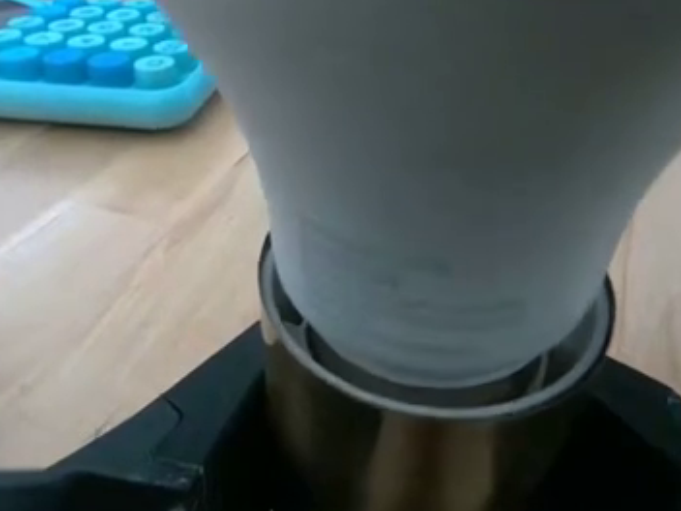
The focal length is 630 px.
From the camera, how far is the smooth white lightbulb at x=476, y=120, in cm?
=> About 4.7 cm from the camera.
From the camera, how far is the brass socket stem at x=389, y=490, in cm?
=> About 7.5 cm from the camera.
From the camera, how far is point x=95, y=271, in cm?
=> About 18.6 cm from the camera.
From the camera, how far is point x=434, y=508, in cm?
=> About 7.6 cm from the camera.
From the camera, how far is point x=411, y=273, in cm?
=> About 6.1 cm from the camera.
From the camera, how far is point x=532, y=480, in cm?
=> About 7.8 cm from the camera.
